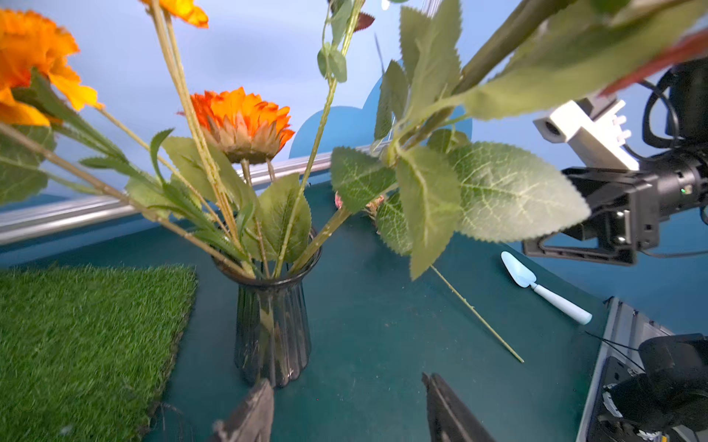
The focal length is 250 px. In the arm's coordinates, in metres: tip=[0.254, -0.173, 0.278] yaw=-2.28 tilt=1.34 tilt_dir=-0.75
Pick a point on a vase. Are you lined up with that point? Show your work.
Vase: pixel (272, 329)
Spot straight below the gripper: below the picture
Gap right in the picture ~ -0.054 m
Gap up in the picture ~ 0.098 m
Picture right, in the arm's axes = (cos(yaw), sin(yaw)) = (cos(-2.28), sin(-2.28)) = (-0.651, -0.759)
Picture up, in the arm's axes = (-sin(yaw), cos(yaw)) = (0.759, -0.651)
Move = gap right * picture right + gap up * picture up = -0.054 * (-0.651, -0.759) + 0.098 * (0.759, -0.651) = (0.110, -0.023) m
Goal = tip + move = (0.254, -0.173) + (0.110, -0.023) = (0.364, -0.196) m
Length of the move = sqrt(0.110**2 + (-0.023)**2) = 0.112 m
Lined up (within 0.02 m)? 0.112 >= 0.02, so no
